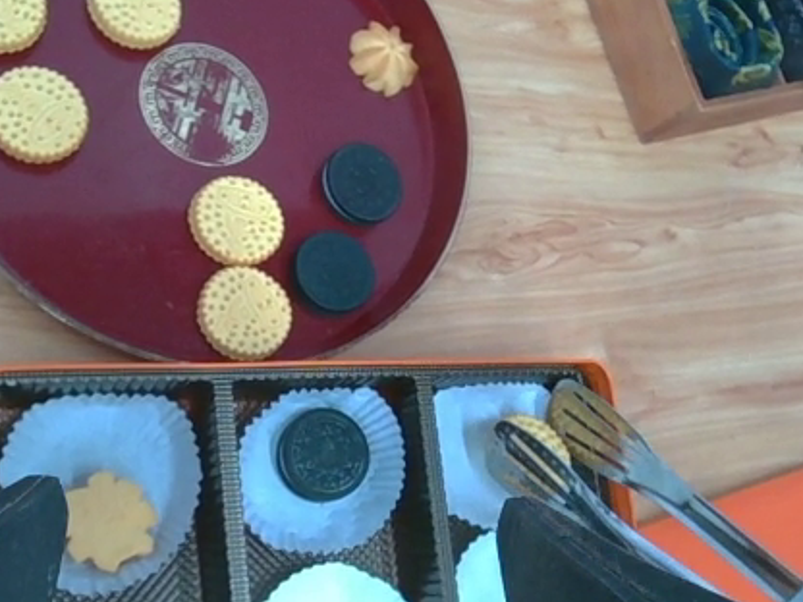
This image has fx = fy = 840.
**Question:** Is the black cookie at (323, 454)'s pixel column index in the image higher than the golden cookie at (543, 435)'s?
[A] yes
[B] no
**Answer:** B

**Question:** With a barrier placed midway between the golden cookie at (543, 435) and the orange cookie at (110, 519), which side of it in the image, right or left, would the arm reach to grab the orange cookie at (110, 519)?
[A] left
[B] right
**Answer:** A

